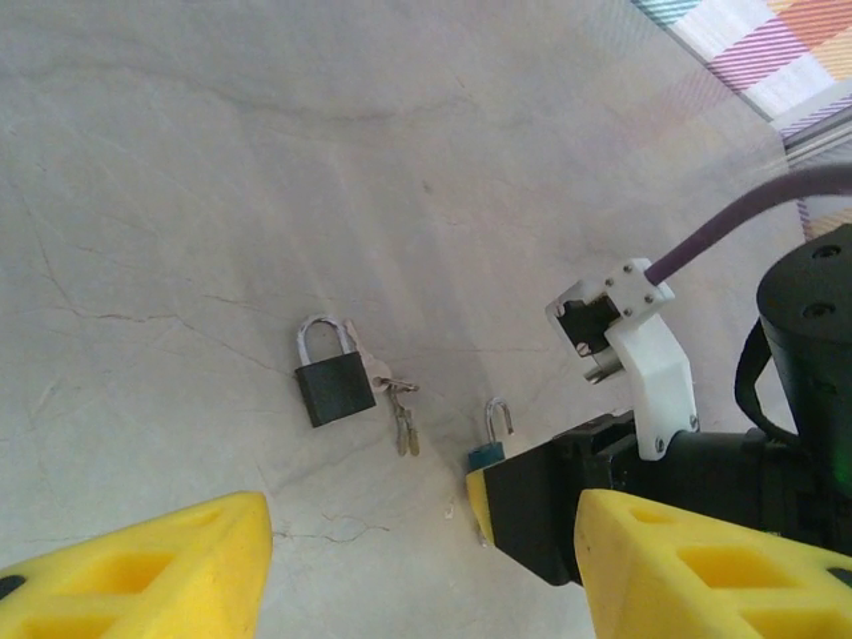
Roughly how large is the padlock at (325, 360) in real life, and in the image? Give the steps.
Real size ≈ 5.1 cm
Opposite edges: (311, 316), (345, 416)
Apparent size = √((345 − 311)² + (416 − 316)²) = 106 px
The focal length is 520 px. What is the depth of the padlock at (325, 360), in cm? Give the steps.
Depth = focal length × real size ÷ apparent size = 520 × 5.1 ÷ 106 = 25.0 cm
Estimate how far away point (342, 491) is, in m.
0.240
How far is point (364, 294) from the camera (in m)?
0.275
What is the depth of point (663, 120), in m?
0.542
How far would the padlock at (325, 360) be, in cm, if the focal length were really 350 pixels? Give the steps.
Depth = focal length × real size ÷ apparent size = 350 × 5.1 ÷ 106 = 16.8 cm
